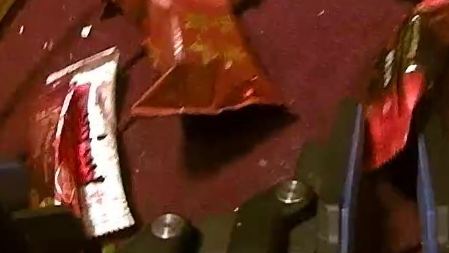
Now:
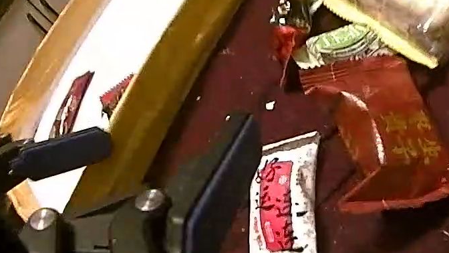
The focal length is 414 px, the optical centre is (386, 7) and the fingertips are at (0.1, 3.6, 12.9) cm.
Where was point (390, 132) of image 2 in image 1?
[190, 29]
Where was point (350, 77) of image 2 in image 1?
out of view
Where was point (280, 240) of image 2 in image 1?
[82, 171]
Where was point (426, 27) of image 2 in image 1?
out of view
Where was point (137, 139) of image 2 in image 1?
out of view
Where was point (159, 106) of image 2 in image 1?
out of view
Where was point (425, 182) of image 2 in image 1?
[228, 93]
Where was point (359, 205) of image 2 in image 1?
[154, 110]
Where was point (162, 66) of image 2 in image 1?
out of view
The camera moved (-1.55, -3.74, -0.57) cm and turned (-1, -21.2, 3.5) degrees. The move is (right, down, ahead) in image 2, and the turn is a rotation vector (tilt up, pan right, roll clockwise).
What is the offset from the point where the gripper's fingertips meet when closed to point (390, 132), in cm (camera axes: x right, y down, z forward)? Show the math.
In image 1: (190, 29)
Lens distortion: noticeable, but triangulation still works here
With the camera's turn undone = (190, 29) rotated by (1, 21.2, -3.5) degrees = (357, 26)
Disparity in y = 26 - 132 = -106 px
Pixels from centre = 26 - 7 = 19 px
Depth = (focal length * move down - pixels from centre * move ahead) / disparity = (414 * (-3.74) - 19 * (-0.57)) / (-106) = (-1548.36 - (-10.83)) / (-106) = -1537.53 / (-106) = 14.5 cm
Right of the camera = (x - centre x) * depth / focal length = (390 - 386) * 14.5 / 414 = 0.1 cm
Down from the camera = (y - centre y) * depth / focal length = (132 - 7) * 14.5 / 414 = 4.4 cm
Offset = (right, down, depth) - fingertips = (0.1, 4.4, 14.5) - (0.1, 3.6, 12.9) = (0.0, 0.8, 1.6) cm
Is that point where the fingertips would close? maybe
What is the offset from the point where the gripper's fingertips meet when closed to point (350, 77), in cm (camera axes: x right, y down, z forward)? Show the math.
In image 1: out of view, so can't triangulate
Depth ~ 16.5 cm
Right of the camera = (x - centre x) * depth / focal length = (350 - 386) * 16.5 / 414 = -1.4 cm
Down from the camera = (y - centre y) * depth / focal length = (77 - 7) * 16.5 / 414 = 2.8 cm
Offset = (right, down, depth) - fingertips = (-1.4, 2.8, 16.5) - (0.1, 3.6, 12.9) = (-1.5, -0.8, 3.6) cm
Is that point where the fingertips would close? no
